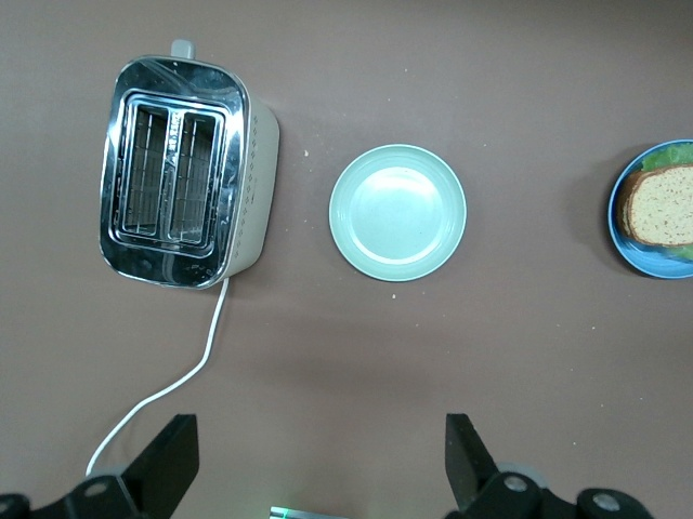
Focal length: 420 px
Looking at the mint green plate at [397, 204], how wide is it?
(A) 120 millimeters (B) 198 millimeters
B

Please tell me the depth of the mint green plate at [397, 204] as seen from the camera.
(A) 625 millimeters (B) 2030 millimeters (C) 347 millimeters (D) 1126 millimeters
A

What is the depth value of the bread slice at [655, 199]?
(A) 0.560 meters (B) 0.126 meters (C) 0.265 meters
A

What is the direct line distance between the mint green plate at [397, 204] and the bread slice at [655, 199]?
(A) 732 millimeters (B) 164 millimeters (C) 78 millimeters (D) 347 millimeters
D

